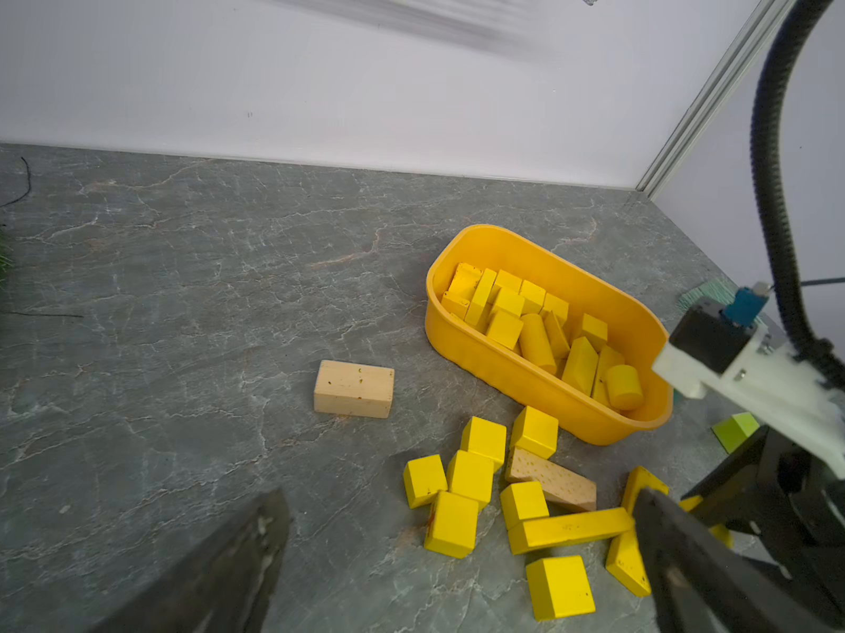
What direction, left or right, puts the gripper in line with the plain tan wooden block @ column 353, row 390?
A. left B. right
A. left
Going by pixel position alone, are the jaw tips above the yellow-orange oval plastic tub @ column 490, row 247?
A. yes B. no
B. no
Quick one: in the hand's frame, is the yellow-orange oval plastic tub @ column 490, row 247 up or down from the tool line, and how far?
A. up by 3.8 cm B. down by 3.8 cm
B. down by 3.8 cm
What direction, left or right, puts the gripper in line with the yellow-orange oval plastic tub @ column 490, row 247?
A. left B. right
B. right
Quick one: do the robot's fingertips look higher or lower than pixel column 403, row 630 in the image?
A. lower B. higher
B. higher
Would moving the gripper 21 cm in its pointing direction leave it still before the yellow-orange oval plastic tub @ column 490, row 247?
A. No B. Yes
B. Yes
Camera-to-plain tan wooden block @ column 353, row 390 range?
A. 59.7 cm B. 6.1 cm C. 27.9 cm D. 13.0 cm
C. 27.9 cm
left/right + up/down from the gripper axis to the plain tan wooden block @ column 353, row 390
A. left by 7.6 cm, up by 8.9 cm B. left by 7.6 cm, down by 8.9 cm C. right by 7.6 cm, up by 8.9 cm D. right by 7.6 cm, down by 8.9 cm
B. left by 7.6 cm, down by 8.9 cm
